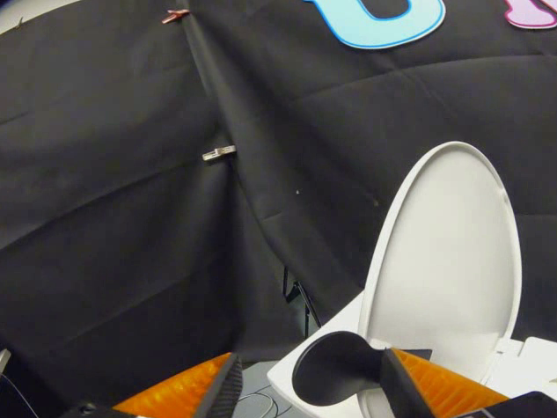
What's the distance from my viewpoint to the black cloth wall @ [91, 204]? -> About 693mm.
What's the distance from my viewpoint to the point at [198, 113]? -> About 904mm.
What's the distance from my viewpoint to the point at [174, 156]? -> About 856mm.
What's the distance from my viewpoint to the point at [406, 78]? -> About 579mm.
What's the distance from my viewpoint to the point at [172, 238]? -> About 867mm.
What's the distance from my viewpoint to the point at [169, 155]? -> About 847mm.
